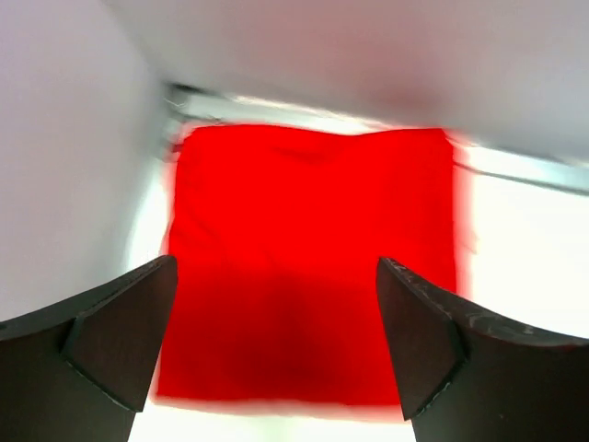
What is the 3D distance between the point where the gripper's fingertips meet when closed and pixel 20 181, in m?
0.148

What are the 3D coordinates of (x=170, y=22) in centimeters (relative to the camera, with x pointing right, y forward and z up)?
(-7.6, 23.2, 13.1)

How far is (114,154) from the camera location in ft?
0.864

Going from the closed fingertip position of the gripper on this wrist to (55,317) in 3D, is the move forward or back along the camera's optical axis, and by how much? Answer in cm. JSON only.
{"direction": "back", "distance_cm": 6.6}

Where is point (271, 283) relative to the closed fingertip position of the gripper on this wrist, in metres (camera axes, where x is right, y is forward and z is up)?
(-0.008, 0.139, -0.030)

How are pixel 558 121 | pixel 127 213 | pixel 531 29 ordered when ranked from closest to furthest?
pixel 531 29
pixel 558 121
pixel 127 213

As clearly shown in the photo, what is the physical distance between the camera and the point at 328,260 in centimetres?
28.9

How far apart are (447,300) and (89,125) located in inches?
9.18

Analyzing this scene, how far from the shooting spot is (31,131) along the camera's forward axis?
190 mm

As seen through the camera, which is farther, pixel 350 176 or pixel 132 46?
pixel 350 176

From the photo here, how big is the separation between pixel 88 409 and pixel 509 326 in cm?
9.9

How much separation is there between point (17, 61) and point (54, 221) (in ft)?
0.299

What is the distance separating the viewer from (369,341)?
27.6 cm

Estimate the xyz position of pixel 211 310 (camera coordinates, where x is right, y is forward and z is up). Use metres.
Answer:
(-0.061, 0.287, -0.069)

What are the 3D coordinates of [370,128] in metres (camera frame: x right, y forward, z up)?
(0.071, 0.307, 0.082)

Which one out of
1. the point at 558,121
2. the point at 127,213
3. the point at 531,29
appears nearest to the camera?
the point at 531,29

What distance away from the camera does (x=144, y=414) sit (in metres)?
0.277

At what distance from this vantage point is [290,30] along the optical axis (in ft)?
0.707

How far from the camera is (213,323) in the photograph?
0.286 meters

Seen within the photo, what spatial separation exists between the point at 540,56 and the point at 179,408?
0.330 metres

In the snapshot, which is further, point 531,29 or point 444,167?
point 444,167

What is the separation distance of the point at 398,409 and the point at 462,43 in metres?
0.247

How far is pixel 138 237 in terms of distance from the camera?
0.996 feet

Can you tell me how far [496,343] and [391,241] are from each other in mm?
231

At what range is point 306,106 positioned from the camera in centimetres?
30.8

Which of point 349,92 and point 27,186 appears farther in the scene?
point 349,92

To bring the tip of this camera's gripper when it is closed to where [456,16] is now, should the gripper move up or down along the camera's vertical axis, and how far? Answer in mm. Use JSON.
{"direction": "up", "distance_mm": 120}
